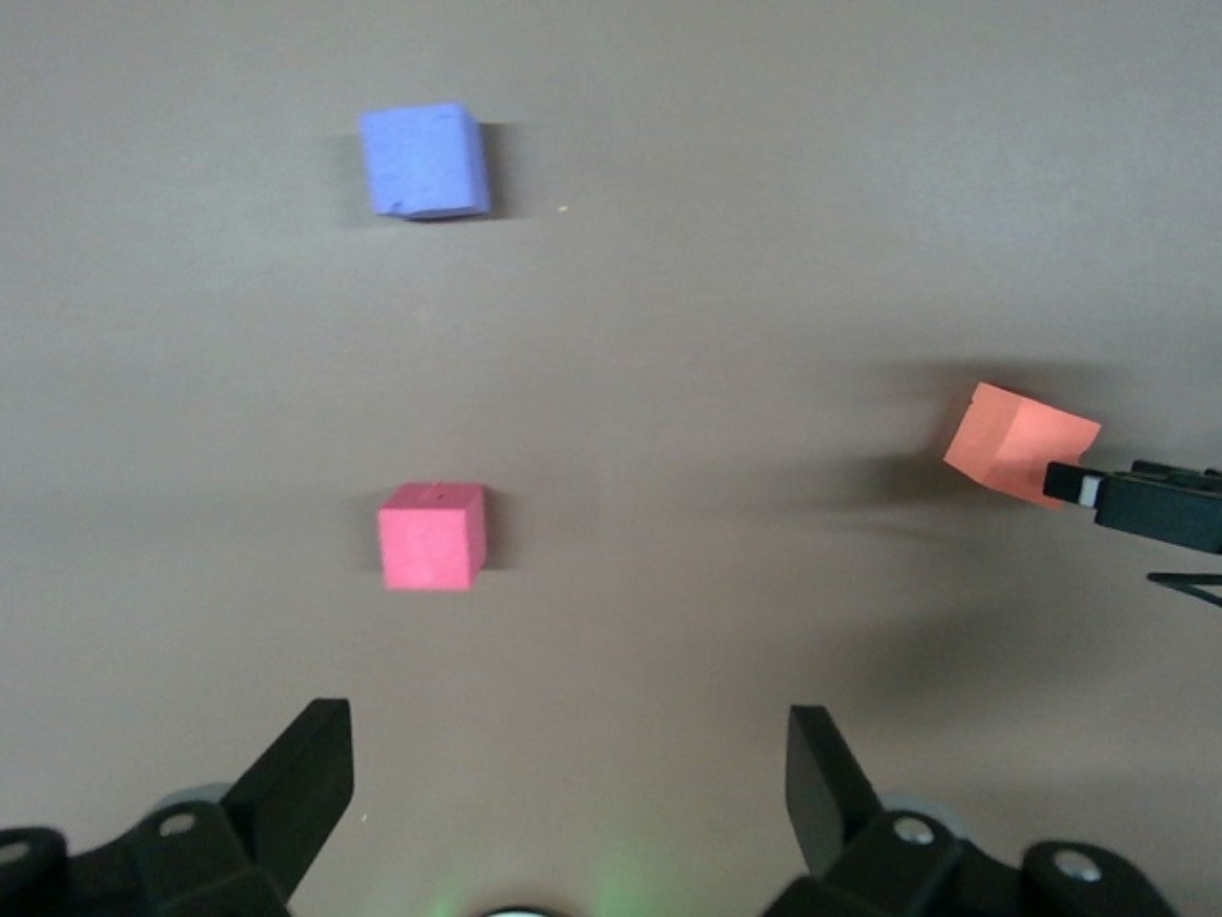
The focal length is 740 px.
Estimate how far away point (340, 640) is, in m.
0.59
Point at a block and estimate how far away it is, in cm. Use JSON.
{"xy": [426, 170], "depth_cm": 44.6}
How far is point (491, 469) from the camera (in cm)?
55.3
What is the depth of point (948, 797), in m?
0.62
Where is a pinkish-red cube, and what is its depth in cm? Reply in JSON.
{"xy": [430, 526], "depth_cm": 50.5}
